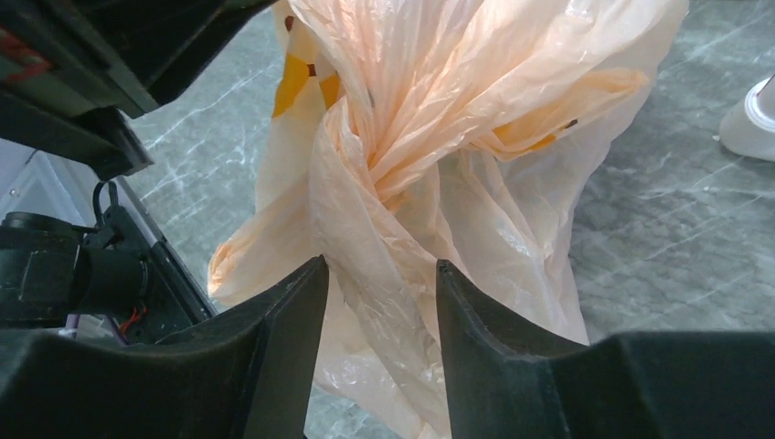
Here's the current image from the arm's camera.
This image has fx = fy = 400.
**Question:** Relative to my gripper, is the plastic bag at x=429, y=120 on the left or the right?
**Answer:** right

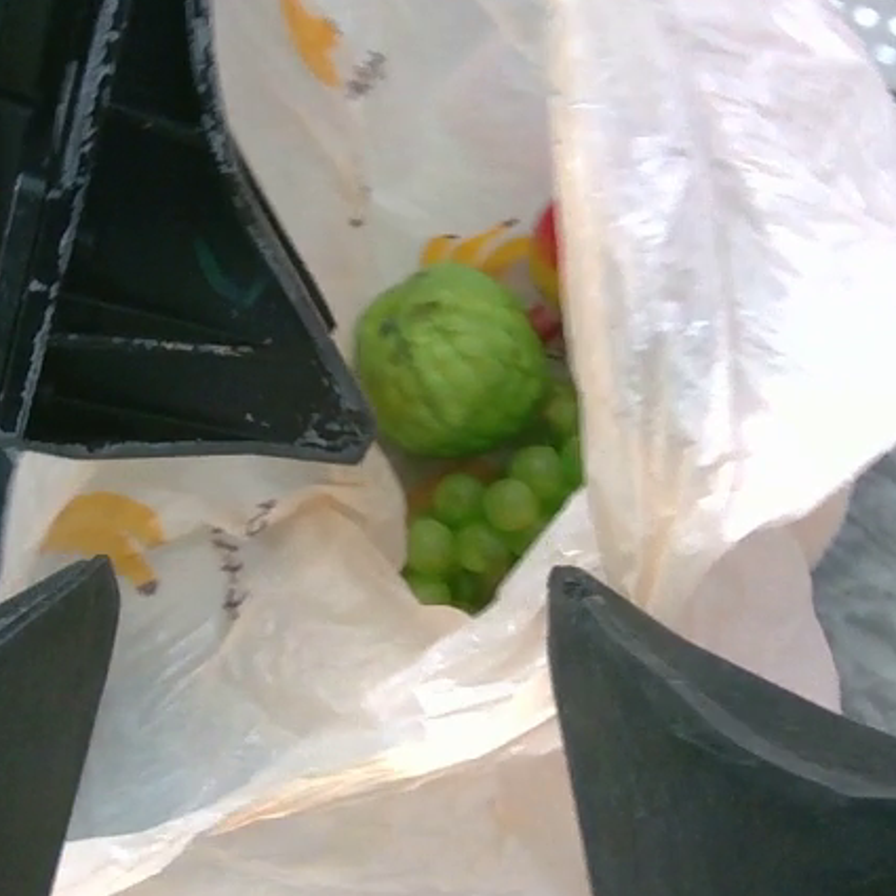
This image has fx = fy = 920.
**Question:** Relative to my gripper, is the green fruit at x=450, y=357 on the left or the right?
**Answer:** right

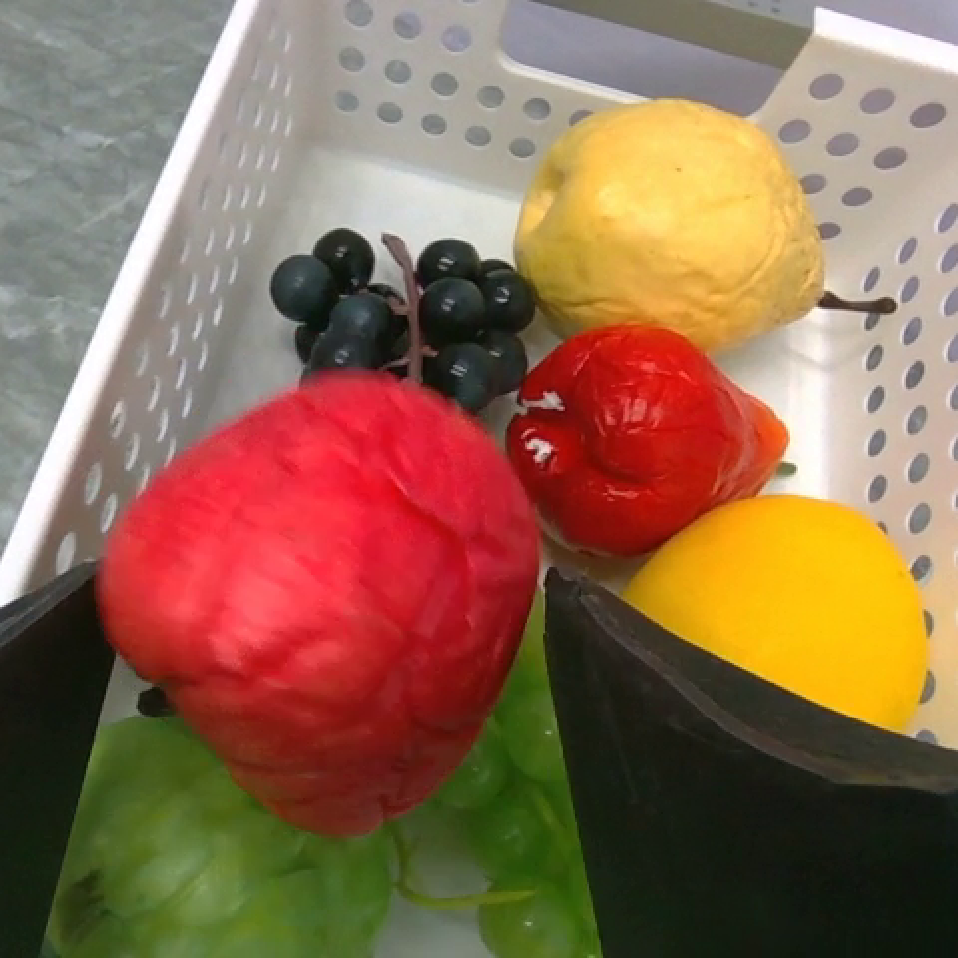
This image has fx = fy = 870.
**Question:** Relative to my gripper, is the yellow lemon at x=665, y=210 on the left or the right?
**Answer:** right

